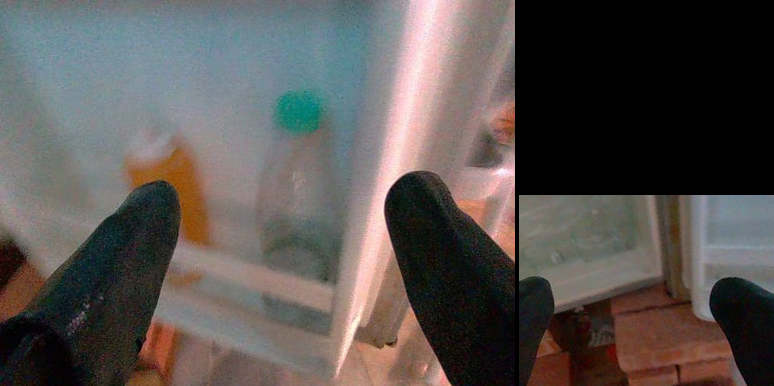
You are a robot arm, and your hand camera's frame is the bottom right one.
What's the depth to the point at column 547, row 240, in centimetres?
About 48.6 cm.
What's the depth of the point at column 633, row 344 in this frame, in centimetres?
Roughly 45.1 cm from the viewpoint.
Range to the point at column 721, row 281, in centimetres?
That's 10.3 cm.
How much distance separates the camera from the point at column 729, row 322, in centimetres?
The point at column 729, row 322 sits about 9.8 cm away.
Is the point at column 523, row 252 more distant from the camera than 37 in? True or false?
False.
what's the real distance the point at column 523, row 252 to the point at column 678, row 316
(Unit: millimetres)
It comes to 319 mm.
